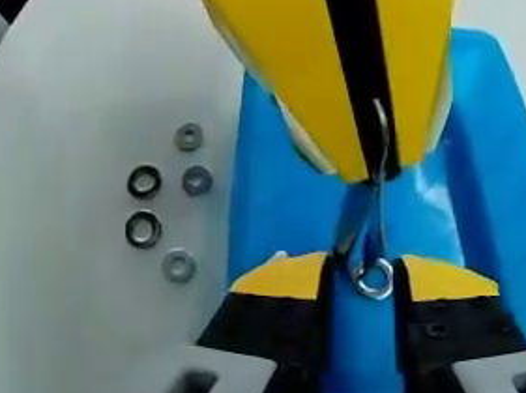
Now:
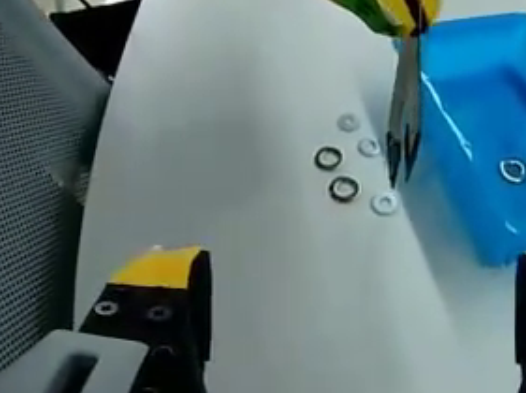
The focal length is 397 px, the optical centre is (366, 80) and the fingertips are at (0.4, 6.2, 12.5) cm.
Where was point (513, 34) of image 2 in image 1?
[465, 61]
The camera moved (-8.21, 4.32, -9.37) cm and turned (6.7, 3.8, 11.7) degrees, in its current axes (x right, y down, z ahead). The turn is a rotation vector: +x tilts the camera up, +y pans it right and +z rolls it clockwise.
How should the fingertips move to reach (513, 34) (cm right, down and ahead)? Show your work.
Match in image 1: (465, 61)
Lens distortion: too large to triangulate
Estimated depth ≈ 30.5 cm
Right of the camera ≈ 12.0 cm
Down from the camera ≈ -3.7 cm
Offset = (right, down, depth) - fingertips = (12.0, -3.7, 30.5) - (0.4, 6.2, 12.5) = (11.6, -9.9, 18.0) cm
Would closing now pinch that exact spot? no
